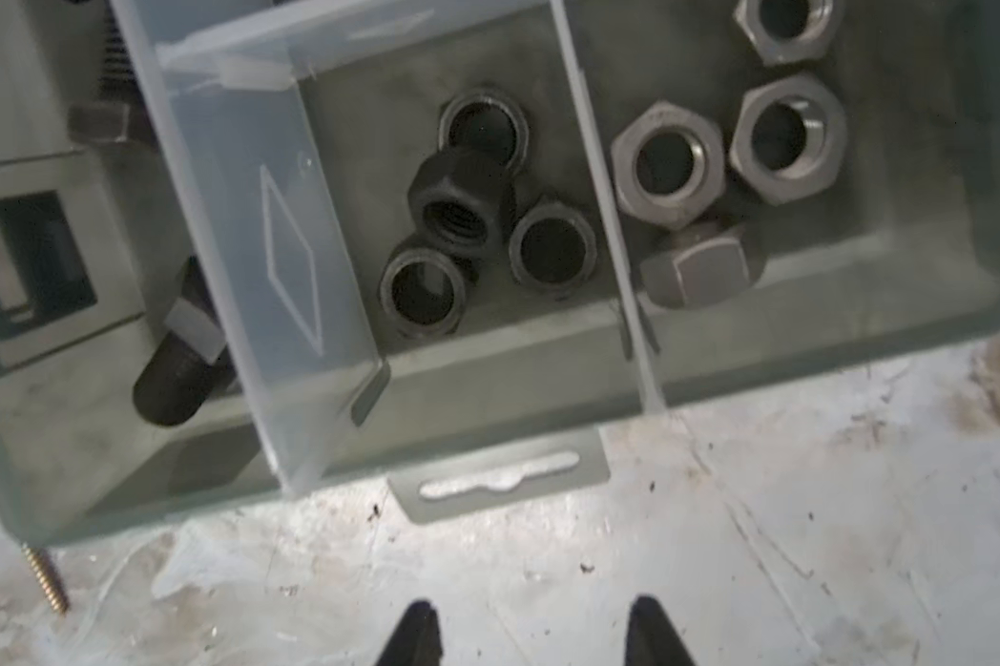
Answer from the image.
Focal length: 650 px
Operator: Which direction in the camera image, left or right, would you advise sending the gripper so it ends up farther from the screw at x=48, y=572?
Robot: Right.
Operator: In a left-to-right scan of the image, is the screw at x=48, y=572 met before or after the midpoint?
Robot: Before.
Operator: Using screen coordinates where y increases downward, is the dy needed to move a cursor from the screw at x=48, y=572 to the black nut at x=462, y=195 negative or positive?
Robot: Negative.
